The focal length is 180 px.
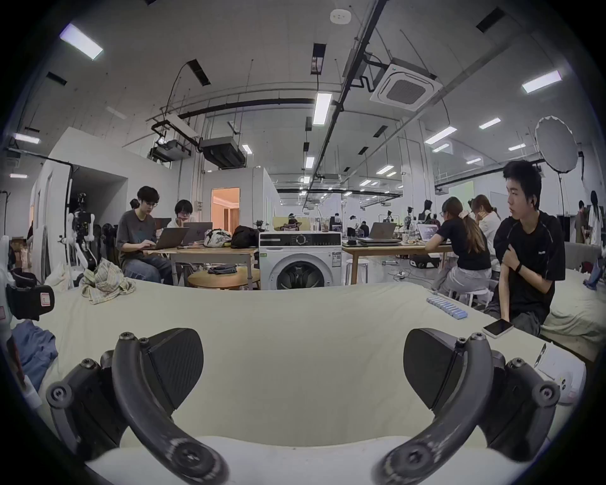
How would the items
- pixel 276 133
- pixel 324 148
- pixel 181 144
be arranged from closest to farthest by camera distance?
pixel 181 144
pixel 324 148
pixel 276 133

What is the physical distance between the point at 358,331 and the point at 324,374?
0.665ft

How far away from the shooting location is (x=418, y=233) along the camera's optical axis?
5.091ft

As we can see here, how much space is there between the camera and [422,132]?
489.7 centimetres

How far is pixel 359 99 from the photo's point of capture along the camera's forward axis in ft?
14.10

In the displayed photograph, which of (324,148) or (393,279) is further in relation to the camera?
(324,148)

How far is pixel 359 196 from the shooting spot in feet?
25.38

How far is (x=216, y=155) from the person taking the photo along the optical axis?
14.878 ft

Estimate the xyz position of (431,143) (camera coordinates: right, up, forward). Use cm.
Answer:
(359.7, 278.4, 366.2)

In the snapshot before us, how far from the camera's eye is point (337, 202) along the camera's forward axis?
7.75 m

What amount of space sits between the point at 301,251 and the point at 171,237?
1048 millimetres

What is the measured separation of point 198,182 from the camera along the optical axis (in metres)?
5.27

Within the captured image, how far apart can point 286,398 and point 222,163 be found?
617.0cm

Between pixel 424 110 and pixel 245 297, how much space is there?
572.9 cm

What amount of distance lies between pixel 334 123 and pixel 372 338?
15.596 feet

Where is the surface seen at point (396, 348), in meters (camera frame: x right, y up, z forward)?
(0.236, -0.266, 0.362)

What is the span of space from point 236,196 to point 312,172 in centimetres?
375.5

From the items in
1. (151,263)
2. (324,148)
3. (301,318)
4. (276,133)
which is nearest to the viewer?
(301,318)

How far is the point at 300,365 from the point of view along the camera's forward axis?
1.091 feet

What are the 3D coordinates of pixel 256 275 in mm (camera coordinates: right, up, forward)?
(-385, -272, 1448)

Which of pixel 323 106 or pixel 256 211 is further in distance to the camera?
pixel 256 211

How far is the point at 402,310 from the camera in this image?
22.60 inches
